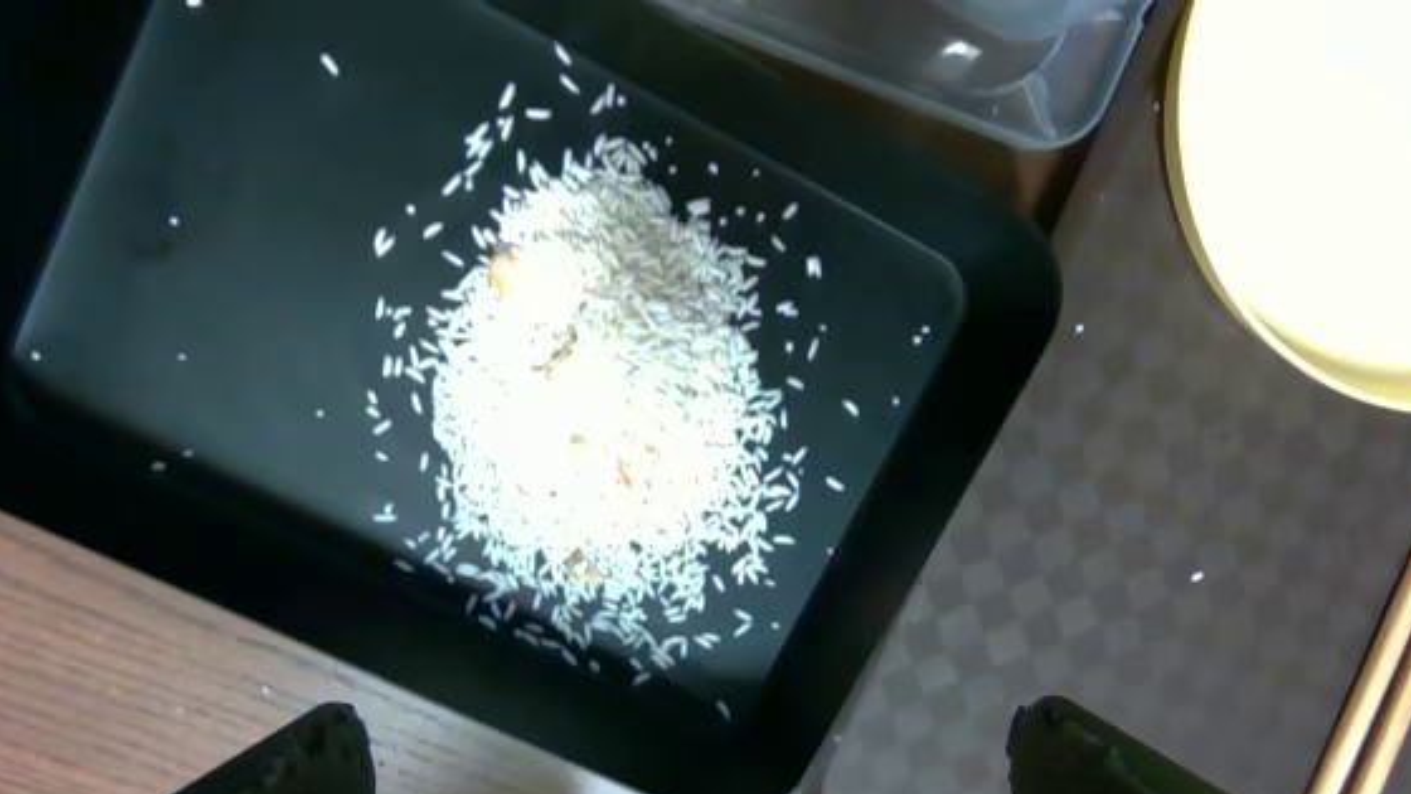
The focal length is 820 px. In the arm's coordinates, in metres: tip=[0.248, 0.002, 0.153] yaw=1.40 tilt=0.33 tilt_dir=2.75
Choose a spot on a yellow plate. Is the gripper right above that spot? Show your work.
Yellow plate: pixel (1326, 162)
Where the gripper would land: (643, 496)
Offset right in the image ≈ 0.208 m
Offset up in the image ≈ 0.105 m
Image right, in the arm's axes = (cos(yaw), sin(yaw)) = (cos(1.40), sin(1.40)) = (0.170, 0.985)
Image up, in the arm's axes = (-sin(yaw), cos(yaw)) = (-0.985, 0.170)
Move = offset right · image right + offset up · image up = 0.208 · (0.170, 0.985) + 0.105 · (-0.985, 0.170) = (-0.068, 0.223) m
Target = tip + move = (0.248, 0.002) + (-0.068, 0.223) = (0.180, 0.225) m
Length of the move = √((-0.068)² + 0.223²) = 0.233 m
Lined up (within 0.02 m)? 0.233 ≥ 0.02, so no
